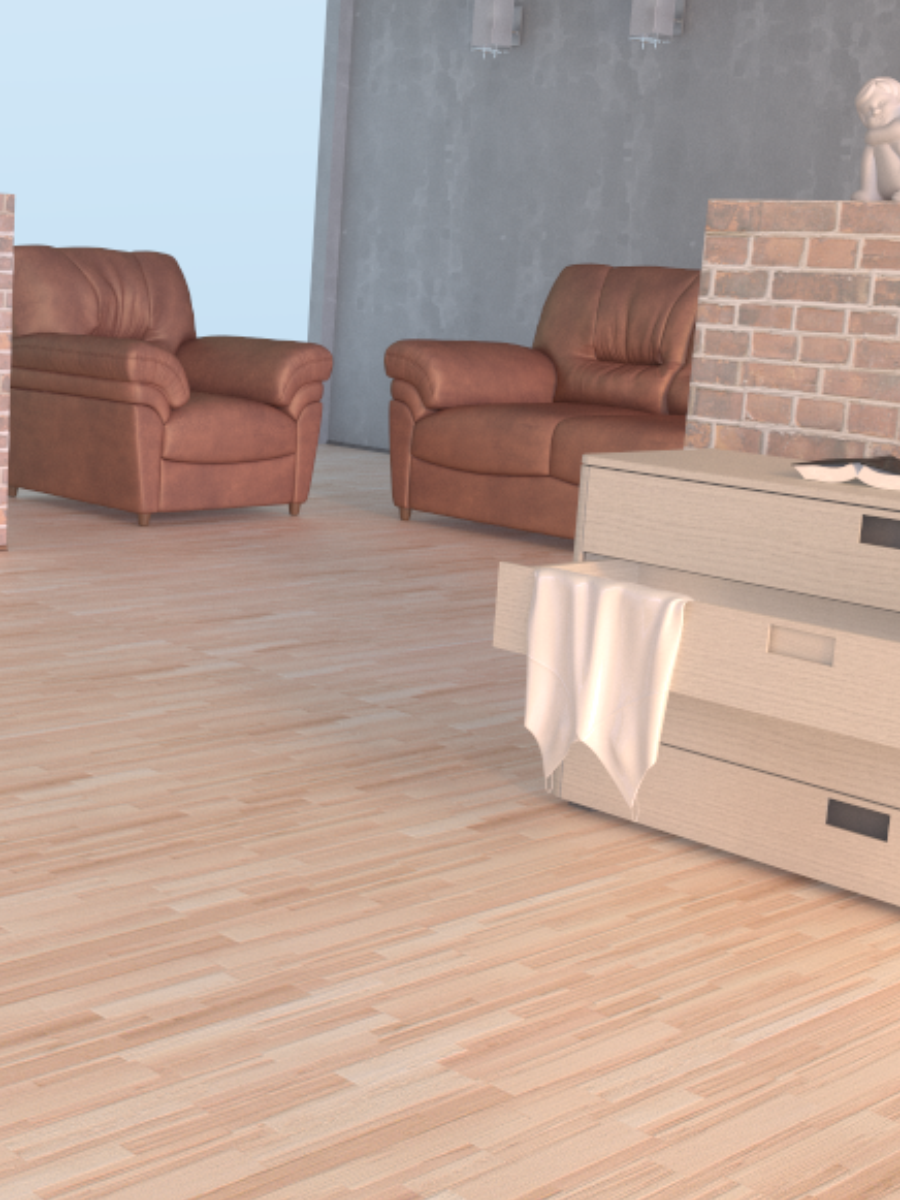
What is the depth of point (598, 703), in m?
2.779
